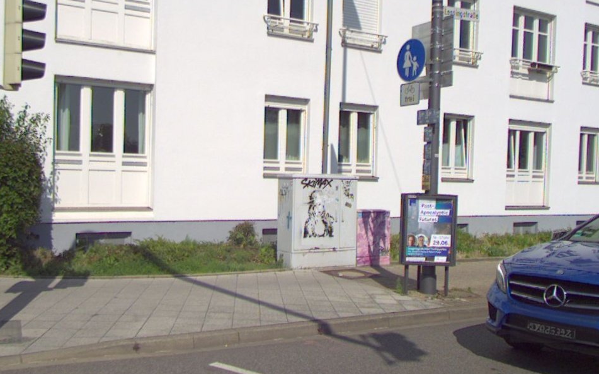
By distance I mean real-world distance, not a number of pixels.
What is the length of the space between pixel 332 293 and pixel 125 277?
2.94 meters

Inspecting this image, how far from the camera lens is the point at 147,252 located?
9.60 metres

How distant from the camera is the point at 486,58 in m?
16.2

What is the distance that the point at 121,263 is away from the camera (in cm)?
924

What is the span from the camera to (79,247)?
10.4 meters

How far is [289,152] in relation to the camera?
1329 cm

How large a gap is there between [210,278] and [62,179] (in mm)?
3449

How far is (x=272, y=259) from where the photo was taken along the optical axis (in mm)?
10506

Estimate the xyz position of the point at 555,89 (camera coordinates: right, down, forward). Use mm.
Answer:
(6868, -2549, 17922)

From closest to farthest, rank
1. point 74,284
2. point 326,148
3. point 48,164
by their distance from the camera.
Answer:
point 74,284
point 48,164
point 326,148

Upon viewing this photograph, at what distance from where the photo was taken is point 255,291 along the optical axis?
8.34 metres

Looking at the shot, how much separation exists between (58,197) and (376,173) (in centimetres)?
705

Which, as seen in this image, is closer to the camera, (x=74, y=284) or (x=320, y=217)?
(x=74, y=284)

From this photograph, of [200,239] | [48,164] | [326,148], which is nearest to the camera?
[48,164]

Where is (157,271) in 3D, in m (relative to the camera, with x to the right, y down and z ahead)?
(-2.11, 1.22, 9.10)

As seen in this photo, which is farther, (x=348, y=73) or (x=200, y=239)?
(x=348, y=73)

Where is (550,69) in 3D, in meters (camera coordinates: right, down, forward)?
(6.69, -3.04, 17.79)

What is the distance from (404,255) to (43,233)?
5.84m

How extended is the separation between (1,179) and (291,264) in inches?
182

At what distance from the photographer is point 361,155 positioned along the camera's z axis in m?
14.4

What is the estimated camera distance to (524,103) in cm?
1709

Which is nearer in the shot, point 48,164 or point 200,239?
point 48,164

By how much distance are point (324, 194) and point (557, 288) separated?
525cm
